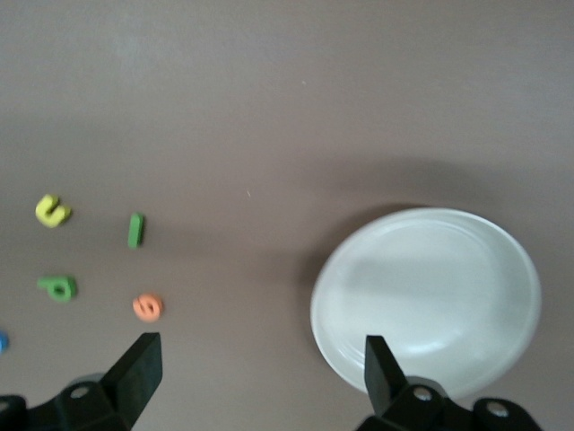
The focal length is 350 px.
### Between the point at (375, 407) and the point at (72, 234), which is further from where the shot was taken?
point at (72, 234)

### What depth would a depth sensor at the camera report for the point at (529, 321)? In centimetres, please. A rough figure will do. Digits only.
31

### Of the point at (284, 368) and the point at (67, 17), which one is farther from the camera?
point at (284, 368)

